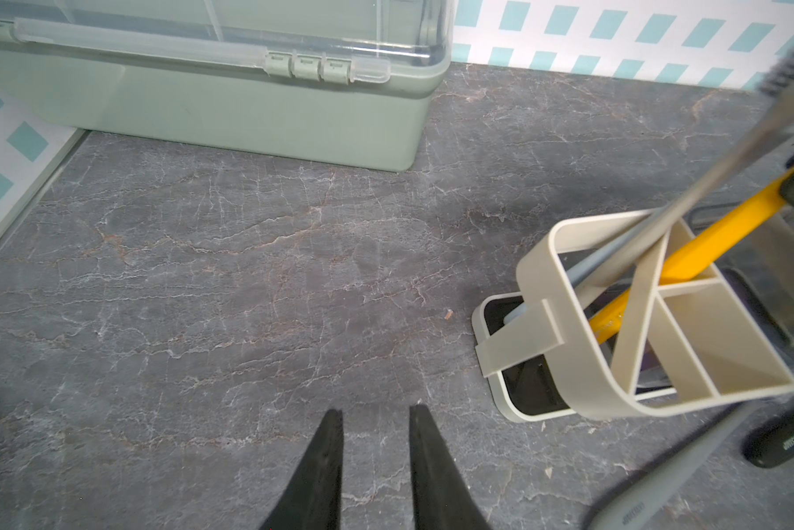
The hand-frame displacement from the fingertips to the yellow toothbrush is 15.0 cm right, 3.6 cm up and 5.6 cm forward.
